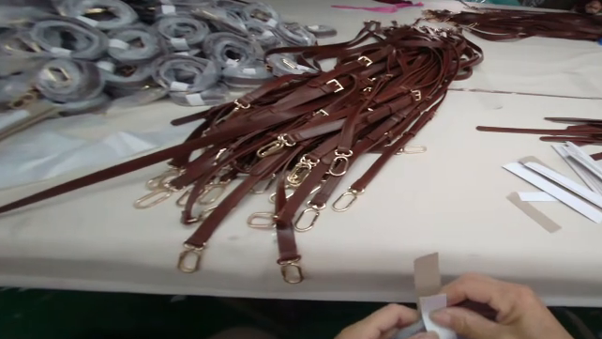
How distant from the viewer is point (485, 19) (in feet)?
3.39

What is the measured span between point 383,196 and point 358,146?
0.12m

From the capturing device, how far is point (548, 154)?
420 mm

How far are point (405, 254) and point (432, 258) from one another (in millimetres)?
129

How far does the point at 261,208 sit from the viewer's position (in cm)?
45.1

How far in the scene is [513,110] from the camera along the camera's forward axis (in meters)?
0.54

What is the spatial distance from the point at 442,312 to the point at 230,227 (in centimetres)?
28.7

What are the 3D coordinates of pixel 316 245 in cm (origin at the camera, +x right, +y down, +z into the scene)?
(2.3, 12.5, 40.9)

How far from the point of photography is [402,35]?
35.43 inches

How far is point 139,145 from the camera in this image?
0.60 metres

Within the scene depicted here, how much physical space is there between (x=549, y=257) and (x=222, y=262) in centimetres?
40.2

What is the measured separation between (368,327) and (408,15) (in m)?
1.48

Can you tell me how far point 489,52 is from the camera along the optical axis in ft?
2.69

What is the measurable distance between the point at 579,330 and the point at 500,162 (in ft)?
3.01

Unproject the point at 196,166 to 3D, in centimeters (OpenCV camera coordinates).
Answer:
(-14.0, -0.8, 54.1)

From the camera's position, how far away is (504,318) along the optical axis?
0.20 meters

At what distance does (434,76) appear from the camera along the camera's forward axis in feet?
2.02

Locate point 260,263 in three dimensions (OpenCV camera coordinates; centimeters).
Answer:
(-4.0, 15.0, 42.8)
